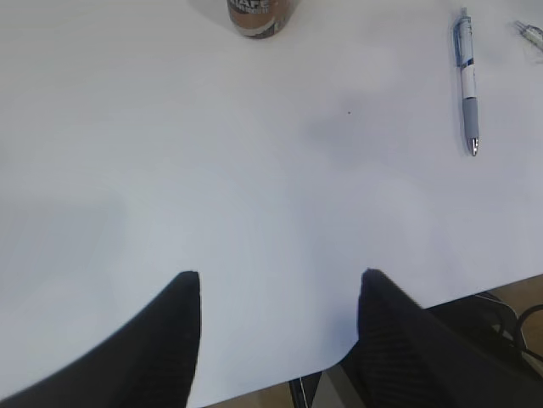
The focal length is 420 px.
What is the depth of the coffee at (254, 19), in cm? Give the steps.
Actual size ≈ 5.4 cm
Endpoints: (231, 19), (287, 19)
Size in pixels = 287 - 231 = 56 px
Depth = focal length × actual size / size in pixels = 420 × 5.4 / 56 = 40.5 cm
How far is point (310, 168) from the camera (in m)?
0.393
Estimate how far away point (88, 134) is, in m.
0.393
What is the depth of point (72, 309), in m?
0.369
